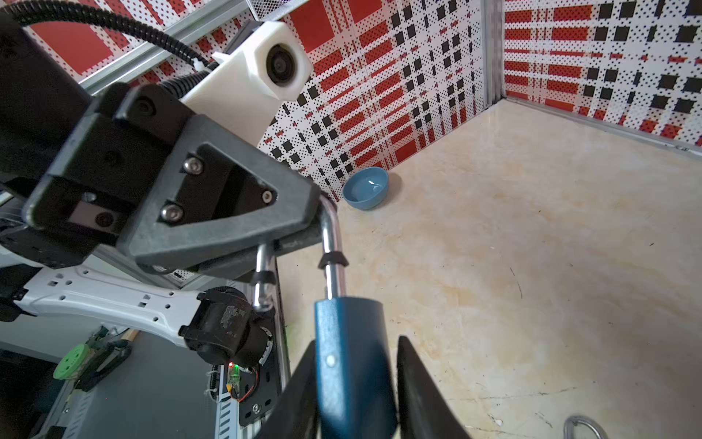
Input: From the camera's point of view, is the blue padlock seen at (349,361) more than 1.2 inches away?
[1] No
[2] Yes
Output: 2
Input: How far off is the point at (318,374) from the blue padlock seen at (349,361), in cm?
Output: 1.0 centimetres
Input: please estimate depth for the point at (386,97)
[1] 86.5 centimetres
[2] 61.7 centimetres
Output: 2
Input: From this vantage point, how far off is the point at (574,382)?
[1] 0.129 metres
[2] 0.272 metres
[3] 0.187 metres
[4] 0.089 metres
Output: 2
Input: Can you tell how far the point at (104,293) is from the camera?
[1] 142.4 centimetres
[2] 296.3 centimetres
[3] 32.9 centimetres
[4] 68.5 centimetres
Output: 3
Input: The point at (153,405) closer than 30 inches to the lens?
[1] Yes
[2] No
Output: 1
